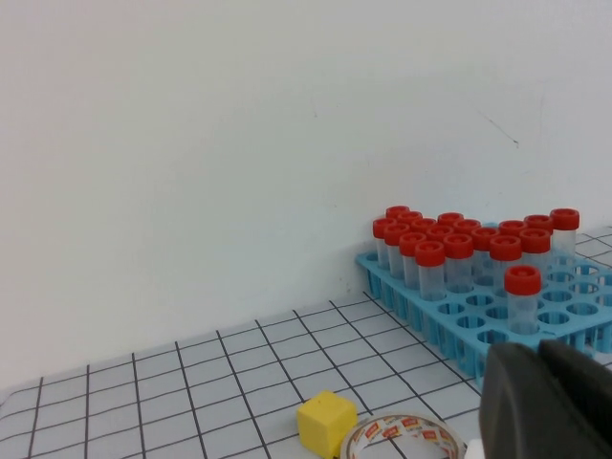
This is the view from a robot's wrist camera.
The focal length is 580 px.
(1) Which object, pixel (455, 408) or pixel (97, 293), has more distance to the camera?
Solution: pixel (97, 293)
(2) How far off is pixel (482, 50) from whoever took this picture (cm)? Number only.
Solution: 70.3
(3) How far is it from pixel (379, 320) over to pixel (97, 293) (cm)? Number only.
Solution: 31.0
